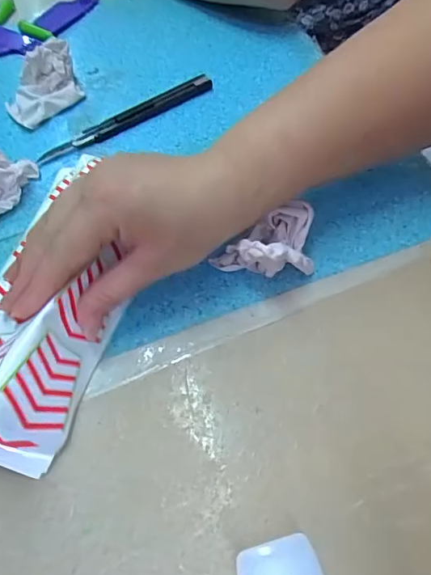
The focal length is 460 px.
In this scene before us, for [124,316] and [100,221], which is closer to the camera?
[100,221]

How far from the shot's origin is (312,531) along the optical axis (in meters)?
0.219

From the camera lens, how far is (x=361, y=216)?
32.6cm

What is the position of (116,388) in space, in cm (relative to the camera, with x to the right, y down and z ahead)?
(-5.7, 5.8, 26.4)

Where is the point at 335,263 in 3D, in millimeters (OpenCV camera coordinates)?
(79, -16, 306)

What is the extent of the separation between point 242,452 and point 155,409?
2.11 inches

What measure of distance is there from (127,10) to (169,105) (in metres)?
0.189

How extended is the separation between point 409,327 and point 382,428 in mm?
67

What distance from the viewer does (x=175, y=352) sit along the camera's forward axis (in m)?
0.275

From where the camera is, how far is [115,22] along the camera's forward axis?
0.497 m

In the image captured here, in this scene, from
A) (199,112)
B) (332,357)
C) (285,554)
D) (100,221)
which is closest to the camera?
(285,554)

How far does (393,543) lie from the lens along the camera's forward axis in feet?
0.700

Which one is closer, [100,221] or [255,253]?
[100,221]

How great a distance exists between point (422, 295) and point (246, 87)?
0.246 m

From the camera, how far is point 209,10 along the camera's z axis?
1.596 ft

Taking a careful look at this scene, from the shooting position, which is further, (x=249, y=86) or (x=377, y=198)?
(x=249, y=86)

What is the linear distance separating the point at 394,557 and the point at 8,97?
45.7 centimetres

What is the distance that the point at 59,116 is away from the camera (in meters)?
0.410

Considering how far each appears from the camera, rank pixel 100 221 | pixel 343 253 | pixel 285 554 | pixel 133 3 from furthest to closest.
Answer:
1. pixel 133 3
2. pixel 343 253
3. pixel 100 221
4. pixel 285 554

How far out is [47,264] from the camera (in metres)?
0.250

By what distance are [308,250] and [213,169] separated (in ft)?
0.292

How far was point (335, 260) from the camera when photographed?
0.307m

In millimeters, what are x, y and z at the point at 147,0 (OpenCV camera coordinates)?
(-76, -321, 520)
